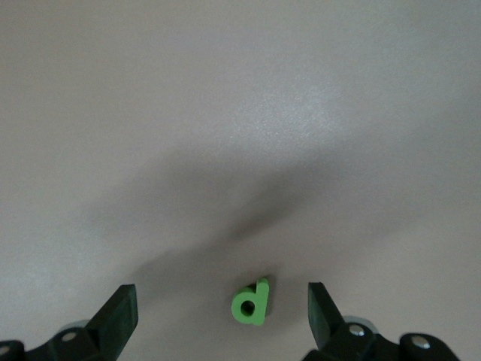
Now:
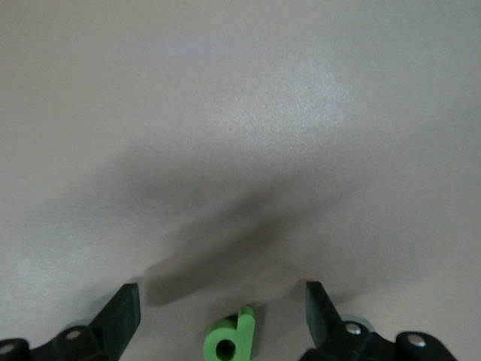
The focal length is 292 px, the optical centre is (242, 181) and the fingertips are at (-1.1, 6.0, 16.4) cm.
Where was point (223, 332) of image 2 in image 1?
[246, 295]
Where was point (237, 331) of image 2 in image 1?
[256, 294]
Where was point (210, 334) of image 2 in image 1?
[236, 296]
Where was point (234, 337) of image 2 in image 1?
[254, 299]
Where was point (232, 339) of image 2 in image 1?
[253, 300]
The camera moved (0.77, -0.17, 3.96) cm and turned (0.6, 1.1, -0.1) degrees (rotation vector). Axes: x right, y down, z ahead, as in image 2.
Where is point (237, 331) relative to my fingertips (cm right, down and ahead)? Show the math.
Match in image 1: (256, 294)
Lens distortion: small
Without the rotation = (256, 294) rotated by (-0.6, -1.1, 0.1) degrees = (250, 297)
Disparity in y = 297 - 331 = -34 px
Pixels from centre = 297 - 181 = 116 px
Depth = (focal length · move down - pixels from centre · move ahead) / disparity = (292 · (-0.17) - 116 · 3.96) / (-34) = (-49.64 - 459.36) / (-34) = -509 / (-34) = 15.0 cm
Right of the camera = (x - centre x) · depth / focal length = (237 - 242) · 15.0 / 292 = -0.3 cm
Down from the camera = (y - centre y) · depth / focal length = (331 - 181) · 15.0 / 292 = 7.7 cm
Offset = (right, down, depth) - fingertips = (-0.3, 7.7, 15.0) - (-1.1, 6.0, 16.4) = (0.8, 1.7, -1.4) cm
Between the fingers? maybe
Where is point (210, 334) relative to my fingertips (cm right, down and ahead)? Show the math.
Match in image 1: (236, 296)
Lens distortion: small
Without the rotation = (236, 296) rotated by (-0.6, -1.1, 0.1) degrees = (230, 300)
Disparity in y = 300 - 334 = -34 px
Pixels from centre = 300 - 181 = 119 px
Depth = (focal length · move down - pixels from centre · move ahead) / disparity = (292 · (-0.17) - 119 · 3.96) / (-34) = (-49.64 - 471.24) / (-34) = -520.88 / (-34) = 15.3 cm
Right of the camera = (x - centre x) · depth / focal length = (210 - 242) · 15.3 / 292 = -1.7 cm
Down from the camera = (y - centre y) · depth / focal length = (334 - 181) · 15.3 / 292 = 8.0 cm
Offset = (right, down, depth) - fingertips = (-1.7, 8.0, 15.3) - (-1.1, 6.0, 16.4) = (-0.6, 2.0, -1.1) cm
Between the fingers? no
